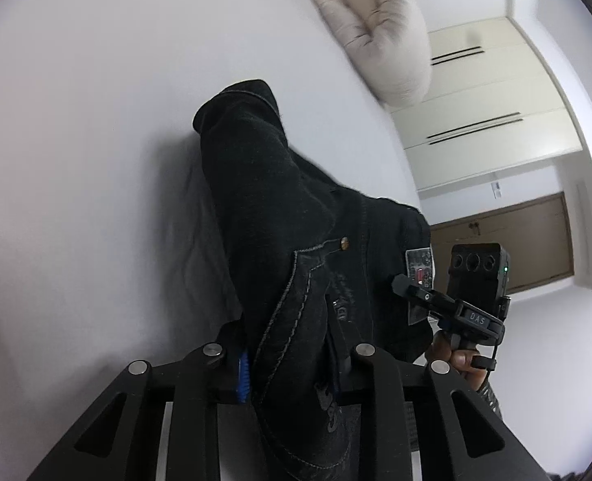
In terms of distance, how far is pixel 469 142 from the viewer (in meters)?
2.056

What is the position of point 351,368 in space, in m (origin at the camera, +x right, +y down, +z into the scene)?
(0.019, 0.043, 0.075)

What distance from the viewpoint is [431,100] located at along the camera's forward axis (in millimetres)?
2050

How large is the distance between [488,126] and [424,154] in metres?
0.864

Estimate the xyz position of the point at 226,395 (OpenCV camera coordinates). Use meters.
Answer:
(-0.020, 0.046, 0.062)

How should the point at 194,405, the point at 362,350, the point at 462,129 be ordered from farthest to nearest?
1. the point at 462,129
2. the point at 362,350
3. the point at 194,405

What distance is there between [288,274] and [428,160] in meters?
2.805

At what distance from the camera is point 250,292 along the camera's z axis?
8.8 centimetres

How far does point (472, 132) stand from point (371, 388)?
115.19 inches

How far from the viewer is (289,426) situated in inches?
3.39

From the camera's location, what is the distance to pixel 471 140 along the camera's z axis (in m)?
2.034

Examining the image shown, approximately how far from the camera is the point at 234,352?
0.259ft

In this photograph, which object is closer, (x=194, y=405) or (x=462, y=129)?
(x=194, y=405)

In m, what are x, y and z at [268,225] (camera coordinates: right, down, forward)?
(-0.010, -0.006, 0.092)

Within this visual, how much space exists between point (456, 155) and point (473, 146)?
241 millimetres

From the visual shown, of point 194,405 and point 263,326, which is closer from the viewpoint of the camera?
point 194,405

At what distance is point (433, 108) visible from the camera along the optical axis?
207.8cm

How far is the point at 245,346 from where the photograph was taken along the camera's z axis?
84 millimetres

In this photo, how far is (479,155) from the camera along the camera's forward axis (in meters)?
2.061

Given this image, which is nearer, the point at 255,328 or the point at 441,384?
the point at 441,384

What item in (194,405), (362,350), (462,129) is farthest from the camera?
(462,129)

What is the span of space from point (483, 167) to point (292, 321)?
297.3cm

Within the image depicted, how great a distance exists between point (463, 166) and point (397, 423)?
291.2cm
